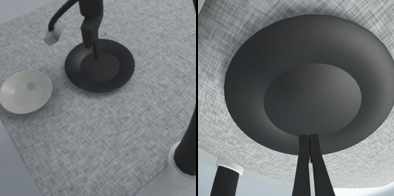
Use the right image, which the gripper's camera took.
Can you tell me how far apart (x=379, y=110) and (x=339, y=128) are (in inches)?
2.42

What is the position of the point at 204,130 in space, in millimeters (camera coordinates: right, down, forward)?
(-184, 65, 202)

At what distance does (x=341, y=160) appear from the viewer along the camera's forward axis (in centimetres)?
25.7

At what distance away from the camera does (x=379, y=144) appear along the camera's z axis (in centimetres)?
21.6

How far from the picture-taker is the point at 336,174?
33.2 centimetres

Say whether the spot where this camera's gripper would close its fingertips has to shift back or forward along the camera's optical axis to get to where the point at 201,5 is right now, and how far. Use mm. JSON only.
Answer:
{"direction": "back", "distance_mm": 54}

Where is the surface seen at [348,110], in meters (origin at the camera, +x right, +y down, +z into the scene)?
(0.064, 0.015, 0.146)

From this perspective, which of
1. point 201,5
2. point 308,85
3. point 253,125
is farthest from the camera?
point 253,125

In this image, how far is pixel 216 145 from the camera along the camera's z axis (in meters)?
0.24

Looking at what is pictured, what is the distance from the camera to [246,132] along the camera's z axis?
0.545 feet

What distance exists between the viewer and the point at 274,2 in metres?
0.08

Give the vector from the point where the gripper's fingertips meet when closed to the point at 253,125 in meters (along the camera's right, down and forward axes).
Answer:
(-0.067, 0.001, 0.048)

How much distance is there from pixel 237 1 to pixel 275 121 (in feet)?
0.47

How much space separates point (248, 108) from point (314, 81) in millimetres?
81

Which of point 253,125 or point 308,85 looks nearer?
point 308,85

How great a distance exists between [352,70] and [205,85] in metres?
0.17

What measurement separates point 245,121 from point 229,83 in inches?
2.31

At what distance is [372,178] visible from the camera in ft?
1.45

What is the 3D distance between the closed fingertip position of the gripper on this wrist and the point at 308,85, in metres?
0.05

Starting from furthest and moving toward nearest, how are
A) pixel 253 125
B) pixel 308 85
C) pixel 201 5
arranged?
pixel 253 125 > pixel 308 85 > pixel 201 5

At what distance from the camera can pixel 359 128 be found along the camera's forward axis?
160 mm

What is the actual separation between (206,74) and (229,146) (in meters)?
0.18

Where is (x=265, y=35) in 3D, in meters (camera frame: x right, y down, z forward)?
(-0.024, -0.047, 0.086)

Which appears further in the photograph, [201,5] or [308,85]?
[308,85]

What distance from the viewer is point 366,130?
6.28 inches

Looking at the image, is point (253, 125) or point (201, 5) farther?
point (253, 125)
